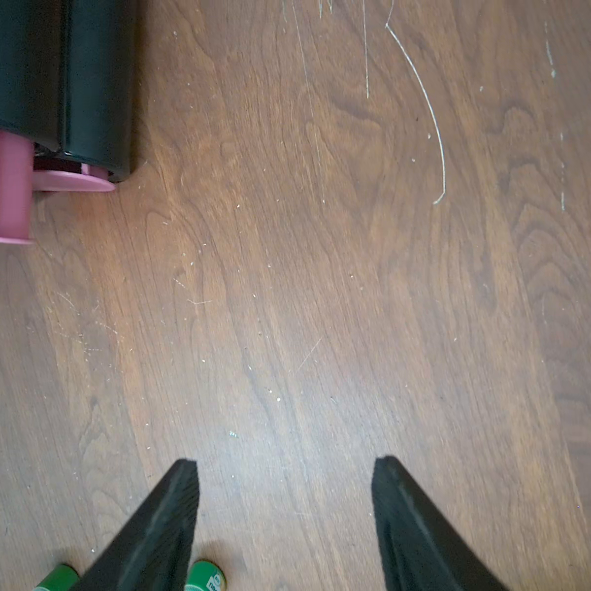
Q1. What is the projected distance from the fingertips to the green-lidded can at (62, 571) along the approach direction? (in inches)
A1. approximately 3.7 inches

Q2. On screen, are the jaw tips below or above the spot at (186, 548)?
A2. above

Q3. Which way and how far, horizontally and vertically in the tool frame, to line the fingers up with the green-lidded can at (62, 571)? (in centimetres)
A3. 20.3 centimetres left and 24.9 centimetres down

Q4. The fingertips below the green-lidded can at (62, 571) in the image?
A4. no

